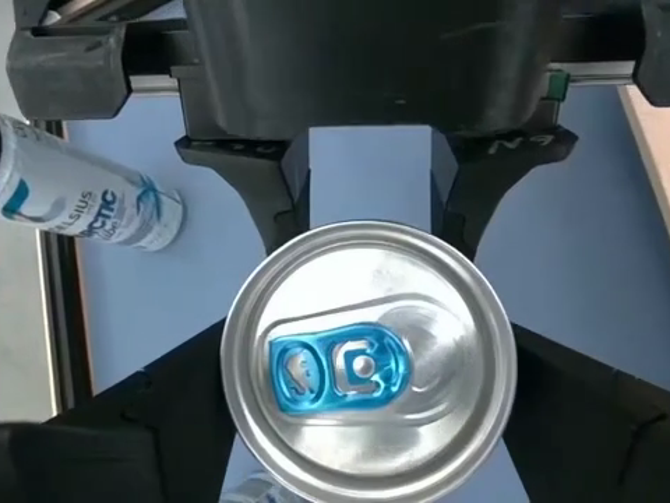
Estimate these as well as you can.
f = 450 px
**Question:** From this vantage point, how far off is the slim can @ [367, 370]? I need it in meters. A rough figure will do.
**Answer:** 0.08

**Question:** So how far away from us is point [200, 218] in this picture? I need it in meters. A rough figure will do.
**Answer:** 0.37

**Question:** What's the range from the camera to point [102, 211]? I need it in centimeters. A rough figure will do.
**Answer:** 29

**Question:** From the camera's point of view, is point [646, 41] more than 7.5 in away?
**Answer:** no

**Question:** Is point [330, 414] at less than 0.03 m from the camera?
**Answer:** no

